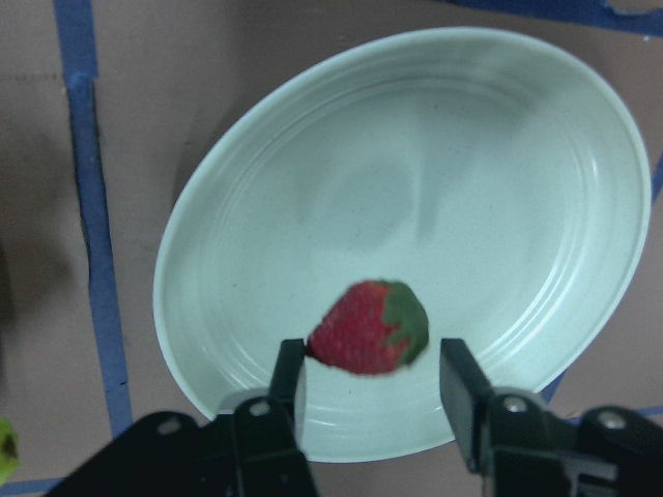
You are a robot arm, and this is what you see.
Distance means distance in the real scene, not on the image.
How far off is point (388, 57) from point (39, 26)?
Answer: 10.1 cm.
Between point (228, 282) and point (345, 140), what's the distance?
Answer: 6.8 cm.
Where along the depth axis is point (345, 140), counting from the camera?
Answer: 16.5 cm.
How far away does point (343, 168) sit from the point where this was shot?
Answer: 17.3 cm.
Find out if point (39, 26) is farther than 9.9 cm from the camera
Answer: Yep.
When you look at this photo, can you tell me which of the two, point (388, 57) or point (289, 411), is positioned farther away from the camera that took it?
Answer: Point (388, 57).
